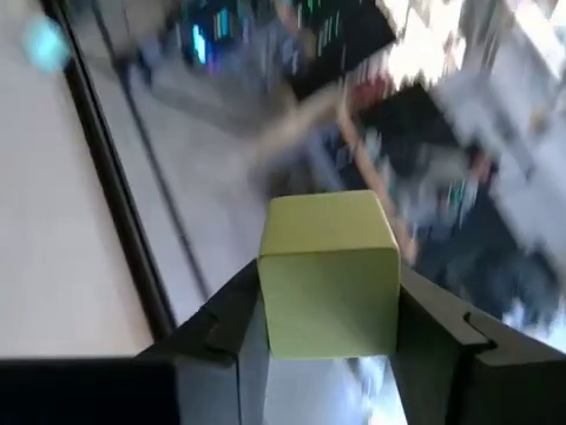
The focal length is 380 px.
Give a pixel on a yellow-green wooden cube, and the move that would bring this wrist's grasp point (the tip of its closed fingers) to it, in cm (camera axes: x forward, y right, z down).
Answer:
(330,287), offset (-2.5, 0.0, -0.1)

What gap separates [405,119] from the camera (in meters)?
3.187

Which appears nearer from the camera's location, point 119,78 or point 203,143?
point 119,78

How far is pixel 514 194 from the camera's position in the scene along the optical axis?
308.1 cm

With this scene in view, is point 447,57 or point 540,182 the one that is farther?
point 447,57

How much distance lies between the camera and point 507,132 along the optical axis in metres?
3.107

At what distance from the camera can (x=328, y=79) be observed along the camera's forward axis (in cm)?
295.6

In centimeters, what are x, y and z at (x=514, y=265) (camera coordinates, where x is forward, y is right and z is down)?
(279.4, 169.6, 38.4)

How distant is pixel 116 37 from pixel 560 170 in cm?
330.8

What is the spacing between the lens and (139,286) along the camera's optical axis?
1.322ft

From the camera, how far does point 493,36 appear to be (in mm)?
3138

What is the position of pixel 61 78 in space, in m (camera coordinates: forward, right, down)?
(0.447, -0.260, -0.158)

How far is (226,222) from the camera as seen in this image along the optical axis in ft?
8.075

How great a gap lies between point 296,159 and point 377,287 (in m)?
3.490

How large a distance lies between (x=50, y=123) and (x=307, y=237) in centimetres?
41.4

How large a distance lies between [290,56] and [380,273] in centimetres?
324.0

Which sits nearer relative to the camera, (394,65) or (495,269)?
(495,269)

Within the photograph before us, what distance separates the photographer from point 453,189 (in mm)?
3064
